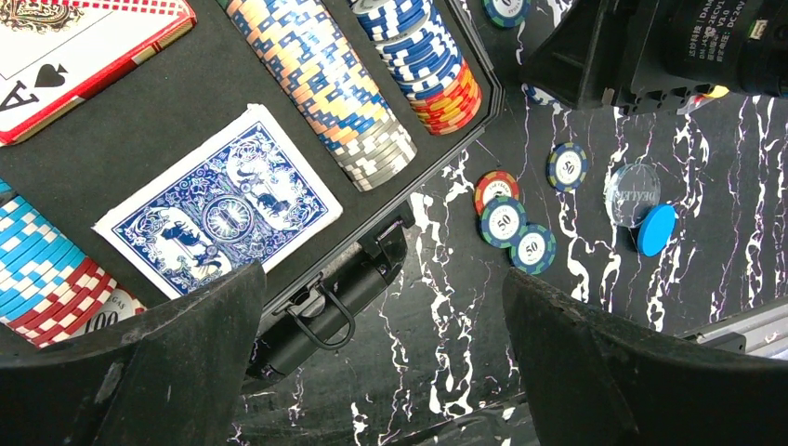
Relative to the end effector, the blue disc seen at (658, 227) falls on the right.
